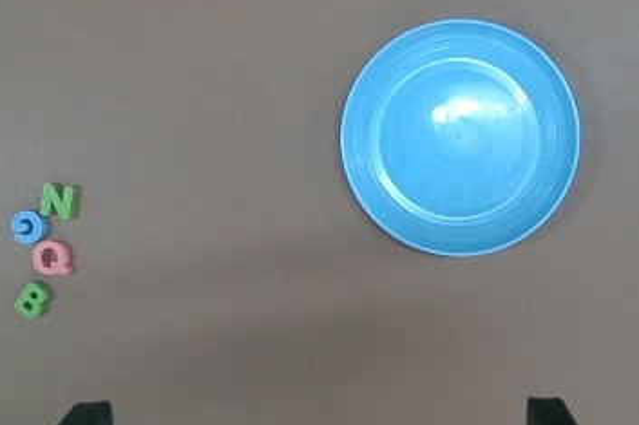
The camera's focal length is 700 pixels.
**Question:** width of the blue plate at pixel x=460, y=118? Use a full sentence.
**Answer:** The real width of the blue plate at pixel x=460, y=118 is roughly 7.7in.

